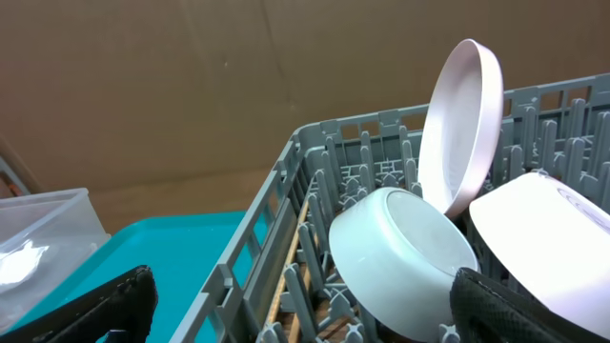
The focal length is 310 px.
Q1. How far into the scene is the plate @ (461, 124), counting from the camera? (in cm)
A1. Along the camera's viewing axis, the plate @ (461, 124) is 33.6 cm out.

Q2. What's the z-distance of pixel (524, 317) from the camera? (in cm)
A2. The camera depth at pixel (524, 317) is 6.5 cm.

Q3. Camera-to-pixel (171, 217) range? (in cm)
A3. In this image, the depth of pixel (171, 217) is roughly 52.0 cm.

Q4. Say the depth of pixel (378, 91). (in cm)
A4. The distance from the camera to pixel (378, 91) is 55.5 cm.

Q5. Is pixel (404, 100) located more distant from the camera compared to pixel (317, 196)? True or false?
A5. True

Q6. distance from camera to pixel (189, 269)? (in cm)
A6. Pixel (189, 269) appears at a camera distance of 40.9 cm.

